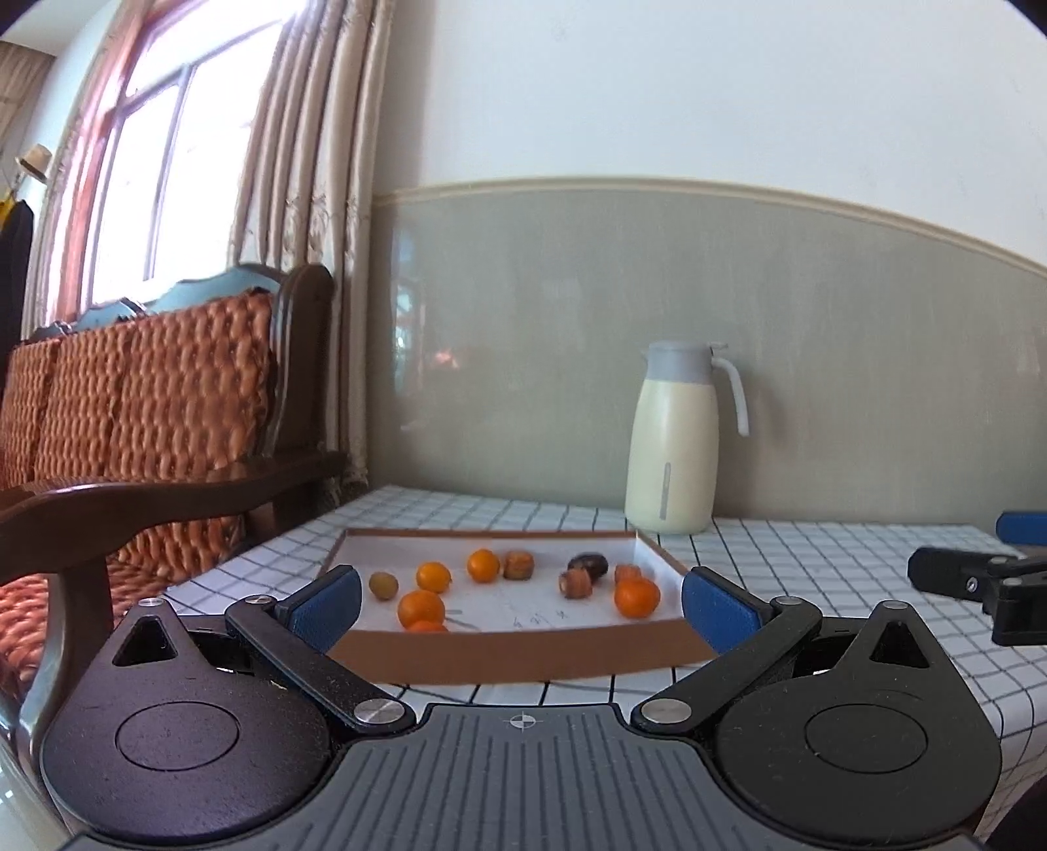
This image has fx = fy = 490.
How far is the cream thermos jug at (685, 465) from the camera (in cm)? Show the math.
Real size ~ 27.2 cm
Endpoints: (678, 533), (700, 343)
Apparent size = sqrt((700 - 678)**2 + (533 - 343)**2) = 191 px
Distance = focal length * real size / apparent size = 490 * 27.2 / 191 = 69.8 cm
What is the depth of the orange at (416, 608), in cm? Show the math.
Real size ~ 3.9 cm
Endpoints: (397, 612), (443, 604)
Apparent size = sqrt((443 - 397)**2 + (612 - 604)**2) = 47 px
Distance = focal length * real size / apparent size = 490 * 3.9 / 47 = 40.7 cm
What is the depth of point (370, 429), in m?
0.930
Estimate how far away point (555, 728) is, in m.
0.058
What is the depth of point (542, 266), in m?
0.815
